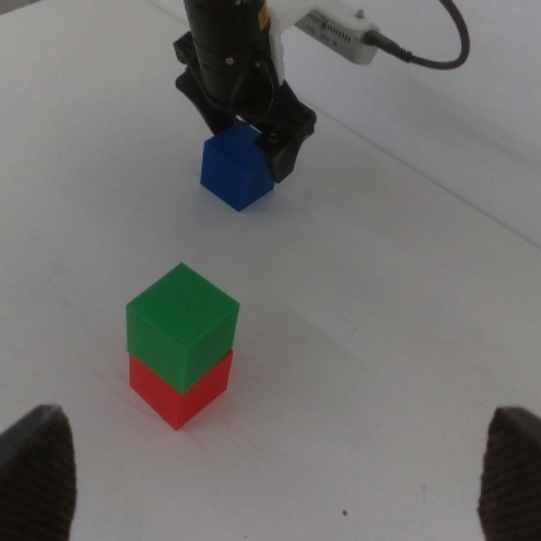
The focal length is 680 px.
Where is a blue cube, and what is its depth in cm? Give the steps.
Location: (235, 175)
Endpoints: (217, 134), (252, 202)
Span in the image = √((252 − 217)² + (202 − 134)²) = 76 px
True span ≈ 6.8 cm
Distance from the camera = focal length × true span ÷ span in the image = 680 × 6.8 ÷ 76 = 60.8 cm
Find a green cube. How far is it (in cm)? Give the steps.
Location: (181, 314)
Endpoints: (142, 293), (220, 357)
Span in the image = √((220 − 142)² + (357 − 293)²) = 101 px
True span ≈ 6.6 cm
Distance from the camera = focal length × true span ÷ span in the image = 680 × 6.6 ÷ 101 = 44.4 cm
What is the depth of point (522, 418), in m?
0.112
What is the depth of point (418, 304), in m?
0.579
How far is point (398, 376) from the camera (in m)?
0.532
